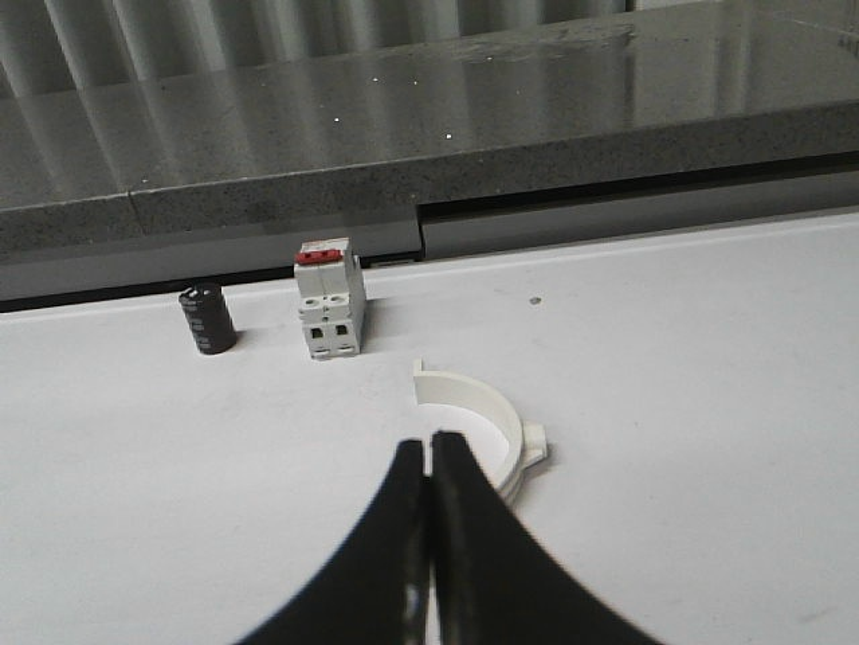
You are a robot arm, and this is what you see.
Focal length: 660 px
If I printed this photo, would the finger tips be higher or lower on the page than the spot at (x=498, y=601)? higher
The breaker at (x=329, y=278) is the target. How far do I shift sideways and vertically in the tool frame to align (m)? 0.071 to the left, 0.071 down
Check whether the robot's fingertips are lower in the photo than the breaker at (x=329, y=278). yes
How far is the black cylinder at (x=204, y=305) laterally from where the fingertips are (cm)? 16.5 to the left
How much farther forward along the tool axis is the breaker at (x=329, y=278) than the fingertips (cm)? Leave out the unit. 33.5
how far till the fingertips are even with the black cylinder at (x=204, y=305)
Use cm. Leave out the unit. 34.9
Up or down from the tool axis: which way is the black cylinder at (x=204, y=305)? down
